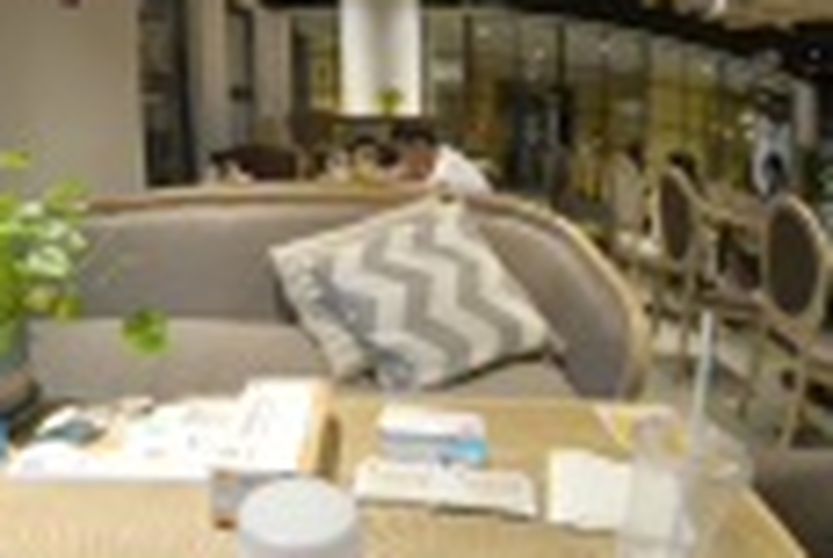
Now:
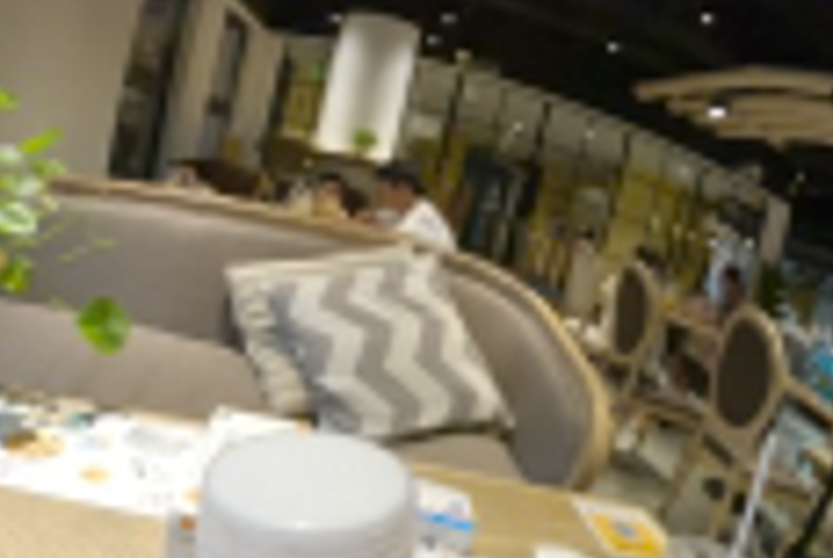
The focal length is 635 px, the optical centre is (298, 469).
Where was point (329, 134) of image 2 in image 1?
[355, 97]
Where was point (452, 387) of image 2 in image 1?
[497, 323]
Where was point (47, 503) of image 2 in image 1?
[118, 483]
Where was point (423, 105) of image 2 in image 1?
[439, 51]
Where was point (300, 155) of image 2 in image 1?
[330, 124]
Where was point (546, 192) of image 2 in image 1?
[583, 112]
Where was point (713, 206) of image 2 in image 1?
[743, 98]
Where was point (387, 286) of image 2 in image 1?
[420, 238]
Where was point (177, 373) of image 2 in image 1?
[240, 356]
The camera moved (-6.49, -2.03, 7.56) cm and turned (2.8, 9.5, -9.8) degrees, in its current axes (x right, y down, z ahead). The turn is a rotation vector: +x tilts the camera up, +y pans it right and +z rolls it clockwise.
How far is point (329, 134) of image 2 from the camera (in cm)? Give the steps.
Same point in image 1: (355, 97)
Lens distortion: too large to triangulate
Depth by eye ~ 453.2 cm
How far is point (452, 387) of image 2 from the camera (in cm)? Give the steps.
Same point in image 1: (497, 323)
Lens distortion: too large to triangulate
Depth by eye ~ 120.8 cm
